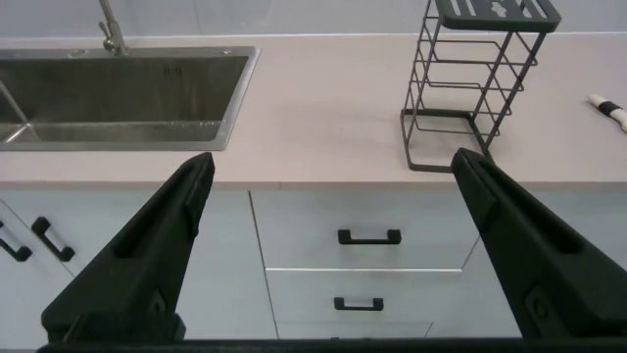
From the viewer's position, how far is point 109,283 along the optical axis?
0.238 feet

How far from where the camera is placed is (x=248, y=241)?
21.03 inches

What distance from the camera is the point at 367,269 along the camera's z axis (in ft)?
1.956

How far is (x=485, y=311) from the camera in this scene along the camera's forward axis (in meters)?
0.740

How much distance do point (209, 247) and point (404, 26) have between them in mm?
745

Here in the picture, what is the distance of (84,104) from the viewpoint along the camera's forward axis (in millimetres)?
799

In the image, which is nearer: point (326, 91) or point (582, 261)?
point (582, 261)

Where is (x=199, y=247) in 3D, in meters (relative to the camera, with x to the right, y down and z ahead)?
(-0.190, 0.113, 0.543)

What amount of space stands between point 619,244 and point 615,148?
7.96 inches

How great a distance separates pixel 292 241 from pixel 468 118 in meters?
0.362

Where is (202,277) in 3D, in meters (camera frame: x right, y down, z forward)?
(-0.207, 0.183, 0.608)

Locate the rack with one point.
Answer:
(478,83)

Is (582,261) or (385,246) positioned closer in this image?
(582,261)

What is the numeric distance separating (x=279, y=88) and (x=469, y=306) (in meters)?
0.631

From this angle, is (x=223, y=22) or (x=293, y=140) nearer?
(x=293, y=140)

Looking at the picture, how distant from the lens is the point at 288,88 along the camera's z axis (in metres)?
0.627

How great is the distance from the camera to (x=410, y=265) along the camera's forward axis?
0.591m

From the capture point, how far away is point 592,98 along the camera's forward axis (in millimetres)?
581
